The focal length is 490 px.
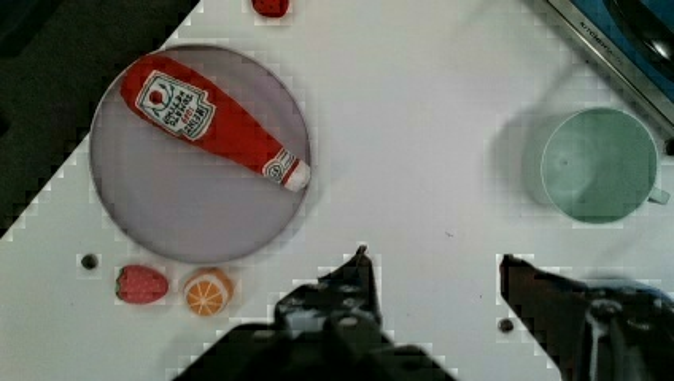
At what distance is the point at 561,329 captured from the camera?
0.14 m

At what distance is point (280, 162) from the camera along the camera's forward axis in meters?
0.54

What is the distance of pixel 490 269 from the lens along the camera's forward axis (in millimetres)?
583

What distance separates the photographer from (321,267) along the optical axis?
0.58m

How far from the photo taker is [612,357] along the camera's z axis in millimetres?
116

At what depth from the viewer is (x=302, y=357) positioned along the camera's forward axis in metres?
0.10

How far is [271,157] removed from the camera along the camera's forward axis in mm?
532

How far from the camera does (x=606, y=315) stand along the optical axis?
0.12 m

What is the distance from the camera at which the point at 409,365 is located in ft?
0.27
